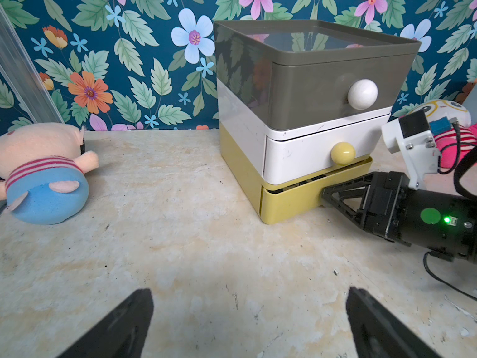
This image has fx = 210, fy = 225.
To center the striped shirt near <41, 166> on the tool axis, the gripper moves 28.3cm left and 2.2cm down.
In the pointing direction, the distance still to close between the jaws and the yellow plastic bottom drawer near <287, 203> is 19.6cm.
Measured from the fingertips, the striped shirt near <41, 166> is 34.4cm away.
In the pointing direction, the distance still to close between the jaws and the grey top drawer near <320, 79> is 16.9cm.
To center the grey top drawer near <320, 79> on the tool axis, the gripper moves 6.8cm right and 7.8cm up.
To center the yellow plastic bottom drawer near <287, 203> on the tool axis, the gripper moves 5.0cm right and 7.8cm down.
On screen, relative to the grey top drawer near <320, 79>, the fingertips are lower.
